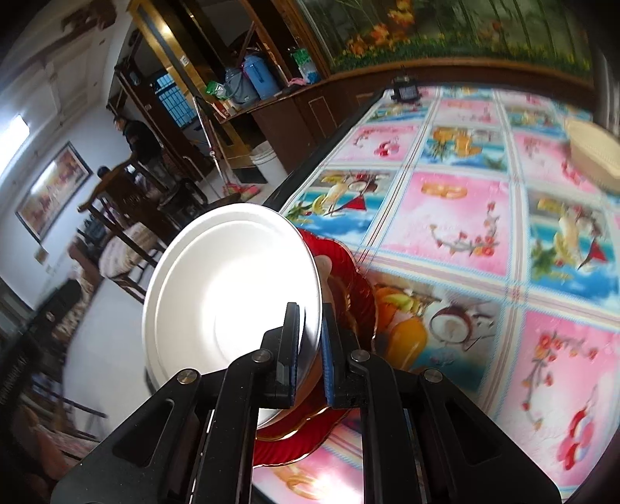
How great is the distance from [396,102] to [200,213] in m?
0.900

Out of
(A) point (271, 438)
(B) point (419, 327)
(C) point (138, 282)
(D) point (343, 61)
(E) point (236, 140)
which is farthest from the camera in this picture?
(E) point (236, 140)

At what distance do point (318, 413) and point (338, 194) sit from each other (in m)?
0.251

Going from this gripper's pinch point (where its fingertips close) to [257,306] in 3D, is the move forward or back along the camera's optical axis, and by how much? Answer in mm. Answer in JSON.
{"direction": "forward", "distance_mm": 39}

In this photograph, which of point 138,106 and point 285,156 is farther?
point 138,106

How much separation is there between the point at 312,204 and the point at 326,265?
0.157 metres

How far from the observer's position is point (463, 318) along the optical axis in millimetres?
143

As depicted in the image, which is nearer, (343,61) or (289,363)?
(289,363)

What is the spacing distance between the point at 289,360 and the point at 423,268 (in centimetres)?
15.0

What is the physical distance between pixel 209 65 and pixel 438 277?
2.255 m

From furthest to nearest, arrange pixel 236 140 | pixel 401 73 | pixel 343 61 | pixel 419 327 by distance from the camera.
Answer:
1. pixel 236 140
2. pixel 343 61
3. pixel 401 73
4. pixel 419 327

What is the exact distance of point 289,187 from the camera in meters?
0.367

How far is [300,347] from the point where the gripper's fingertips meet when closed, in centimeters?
2.6

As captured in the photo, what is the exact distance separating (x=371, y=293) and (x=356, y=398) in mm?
85

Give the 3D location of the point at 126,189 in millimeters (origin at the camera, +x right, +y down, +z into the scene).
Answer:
(-880, -316, 894)

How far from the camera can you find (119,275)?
1.251m

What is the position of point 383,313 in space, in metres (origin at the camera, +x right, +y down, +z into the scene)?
(0.060, 0.047, 0.176)

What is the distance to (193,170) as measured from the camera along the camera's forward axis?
3.201 metres

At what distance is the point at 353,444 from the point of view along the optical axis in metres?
0.118

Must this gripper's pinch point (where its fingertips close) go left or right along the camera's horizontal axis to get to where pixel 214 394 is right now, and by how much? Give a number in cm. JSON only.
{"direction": "left", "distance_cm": 3.2}

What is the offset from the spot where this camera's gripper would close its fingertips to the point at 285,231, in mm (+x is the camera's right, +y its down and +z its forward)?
(-13, -49, 6)

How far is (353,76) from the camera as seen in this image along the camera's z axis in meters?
1.052

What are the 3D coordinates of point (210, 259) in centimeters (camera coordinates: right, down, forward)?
(-7.8, 0.5, 18.1)

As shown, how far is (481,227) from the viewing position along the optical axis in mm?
178

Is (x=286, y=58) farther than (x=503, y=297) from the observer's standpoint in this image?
Yes

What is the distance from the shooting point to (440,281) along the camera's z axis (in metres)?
0.170

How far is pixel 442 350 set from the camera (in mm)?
137
